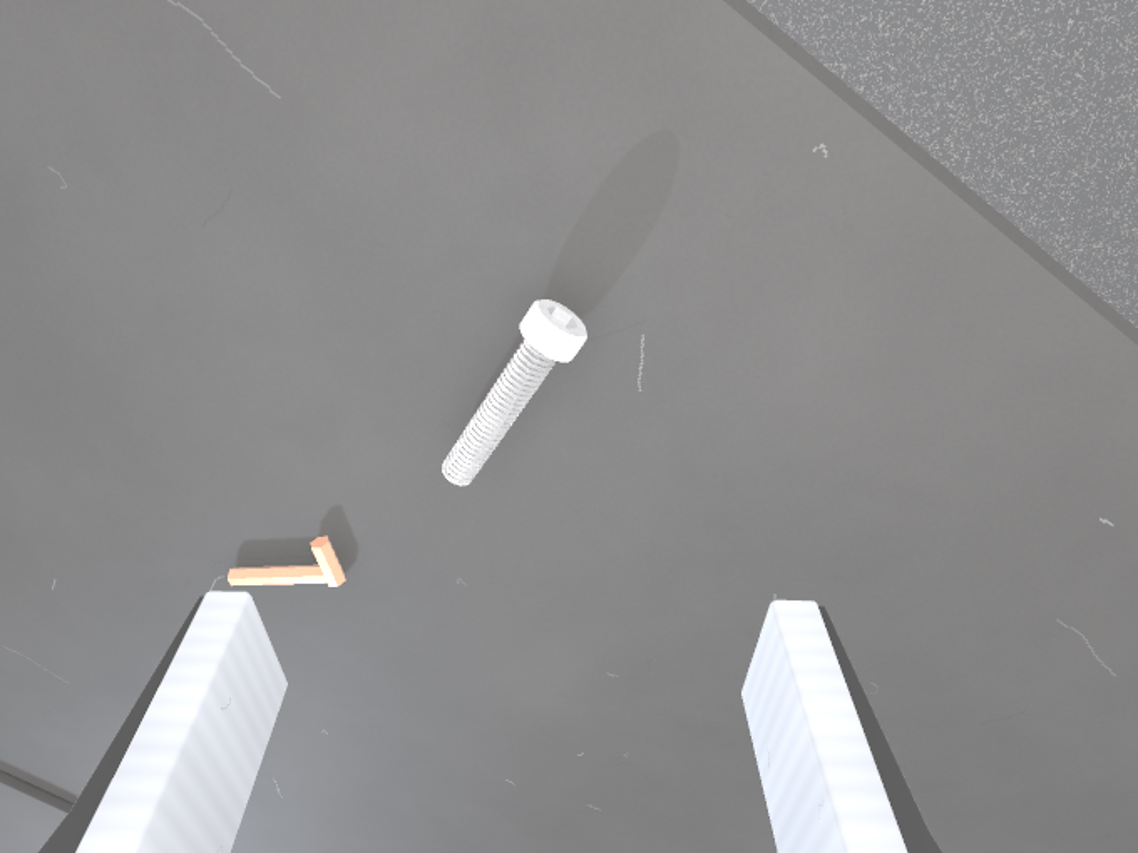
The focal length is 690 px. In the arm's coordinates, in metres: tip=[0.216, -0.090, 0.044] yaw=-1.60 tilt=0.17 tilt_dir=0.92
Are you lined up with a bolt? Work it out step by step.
Bolt: at (516, 385)
Going straight down, the gripper lands at: (569, 404)
Gap right in the image ≈ -0.010 m
Gap up in the image ≈ 0.009 m
Image right, in the arm's axes = (cos(yaw), sin(yaw)) = (cos(-1.60), sin(-1.60)) = (-0.029, -1.000)
Image up, in the arm's axes = (-sin(yaw), cos(yaw)) = (1.000, -0.029)
Move = gap right · image right + gap up · image up = -0.010 · (-0.029, -1.000) + 0.009 · (1.000, -0.029) = (0.009, 0.010) m
Goal = tip + move = (0.216, -0.090) + (0.009, 0.010) = (0.225, -0.080) m
Length of the move = √(0.009² + 0.010²) = 0.013 m
Lined up (within 0.02 m)? 0.013 < 0.02, so yes
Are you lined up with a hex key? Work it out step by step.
Hex key: at (295, 572)
Going straight down, the gripper lands at: (569, 404)
Gap right in the image ≈ -0.073 m
Gap up in the image ≈ -0.057 m
Image right, in the arm's axes = (cos(yaw), sin(yaw)) = (cos(-1.60), sin(-1.60)) = (-0.029, -1.000)
Image up, in the arm's axes = (-sin(yaw), cos(yaw)) = (1.000, -0.029)
Move = gap right · image right + gap up · image up = -0.073 · (-0.029, -1.000) + (-0.057) · (1.000, -0.029) = (-0.055, 0.075) m
Goal = tip + move = (0.216, -0.090) + (-0.055, 0.075) = (0.161, -0.015) m
Length of the move = √((-0.055)² + 0.075²) = 0.093 m
Lined up (within 0.02 m)? 0.093 ≥ 0.02, so no
